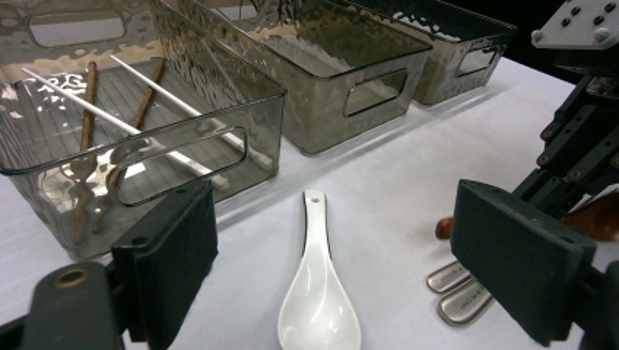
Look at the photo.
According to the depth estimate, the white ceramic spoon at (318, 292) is 17.7 centimeters from the camera.
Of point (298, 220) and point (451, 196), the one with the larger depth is point (451, 196).
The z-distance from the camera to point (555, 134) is 21.8 centimeters.
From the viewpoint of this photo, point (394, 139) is 31.9 centimeters away.
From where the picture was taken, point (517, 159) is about 31.7 centimeters away.
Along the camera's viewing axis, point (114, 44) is 35.5 centimeters out.
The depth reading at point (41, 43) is 31.6 centimeters.
